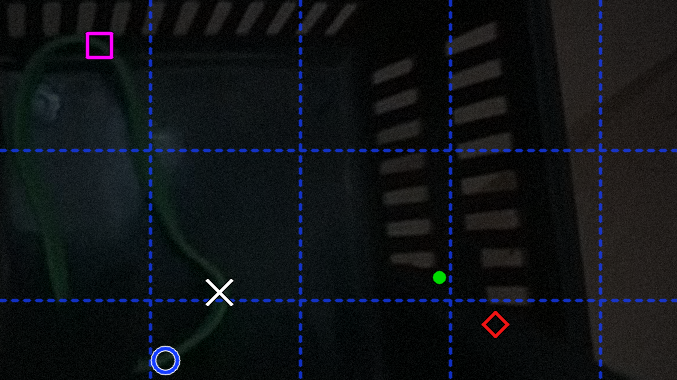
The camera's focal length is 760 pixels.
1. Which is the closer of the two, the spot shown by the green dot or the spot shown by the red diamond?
the spot shown by the red diamond
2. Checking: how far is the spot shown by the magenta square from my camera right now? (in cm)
approx. 15.3 centimeters
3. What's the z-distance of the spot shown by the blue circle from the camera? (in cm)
approx. 15.7 centimeters
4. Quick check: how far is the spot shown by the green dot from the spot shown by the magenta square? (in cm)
approx. 8.5 centimeters
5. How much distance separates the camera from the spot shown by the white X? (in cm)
approx. 16.3 centimeters
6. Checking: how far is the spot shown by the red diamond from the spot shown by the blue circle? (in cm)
approx. 8.9 centimeters
